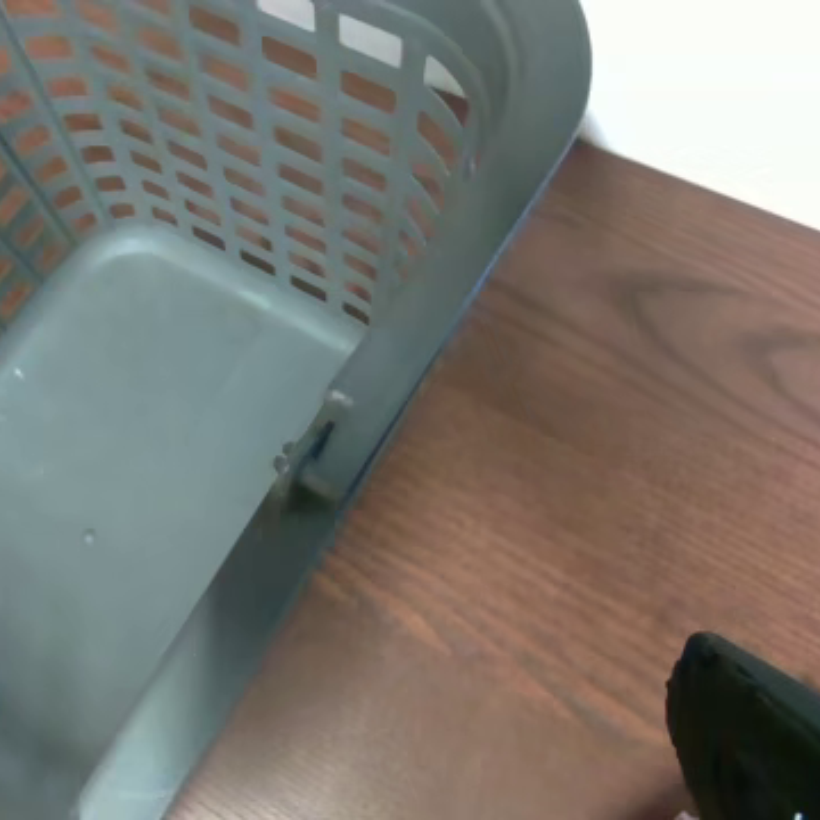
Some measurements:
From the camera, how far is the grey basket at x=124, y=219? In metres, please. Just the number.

0.459

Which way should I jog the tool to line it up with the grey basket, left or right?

left

